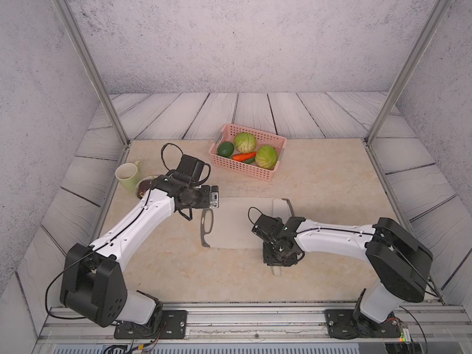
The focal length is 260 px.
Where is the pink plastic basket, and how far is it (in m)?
(229, 131), 1.221 m
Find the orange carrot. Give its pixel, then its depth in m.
(239, 158), 1.129 m
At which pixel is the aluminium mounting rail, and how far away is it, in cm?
(238, 328), 74.2 cm
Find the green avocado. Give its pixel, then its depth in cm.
(225, 148), 114.4 cm
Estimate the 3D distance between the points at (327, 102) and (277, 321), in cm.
85.2
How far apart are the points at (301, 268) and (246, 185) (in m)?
0.380
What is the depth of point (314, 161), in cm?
116.1
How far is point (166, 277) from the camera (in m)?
0.841
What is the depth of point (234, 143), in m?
1.161
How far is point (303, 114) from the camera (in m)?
1.163
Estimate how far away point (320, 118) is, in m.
1.181
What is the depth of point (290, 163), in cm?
117.1
